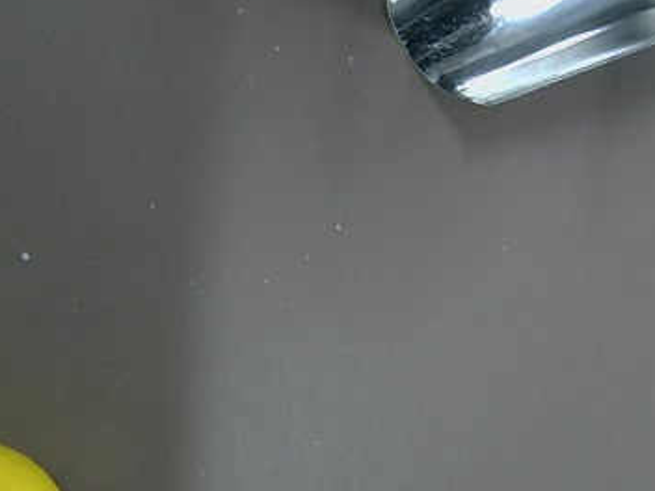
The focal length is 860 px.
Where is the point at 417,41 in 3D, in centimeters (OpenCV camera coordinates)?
(3.3, -7.4, 31.6)

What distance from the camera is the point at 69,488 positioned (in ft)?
1.14

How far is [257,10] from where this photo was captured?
32.4cm

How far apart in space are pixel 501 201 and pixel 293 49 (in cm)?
9.7

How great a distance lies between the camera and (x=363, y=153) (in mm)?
328

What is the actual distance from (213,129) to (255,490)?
14.2cm

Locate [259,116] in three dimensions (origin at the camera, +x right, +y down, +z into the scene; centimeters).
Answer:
(-2.5, -4.8, 32.8)

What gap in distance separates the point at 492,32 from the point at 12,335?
213 millimetres

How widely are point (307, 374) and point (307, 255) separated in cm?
4.7

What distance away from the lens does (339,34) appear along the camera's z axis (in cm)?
32.4

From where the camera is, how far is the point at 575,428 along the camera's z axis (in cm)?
33.5

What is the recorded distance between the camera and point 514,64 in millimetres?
307

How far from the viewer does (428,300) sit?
0.33 m

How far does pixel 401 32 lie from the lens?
317 millimetres

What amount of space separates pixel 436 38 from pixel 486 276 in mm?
92

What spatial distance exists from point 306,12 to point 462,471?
188mm

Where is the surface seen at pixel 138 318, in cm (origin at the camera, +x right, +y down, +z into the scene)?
(-7.2, 2.8, 33.8)

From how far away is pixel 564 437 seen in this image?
0.34 metres
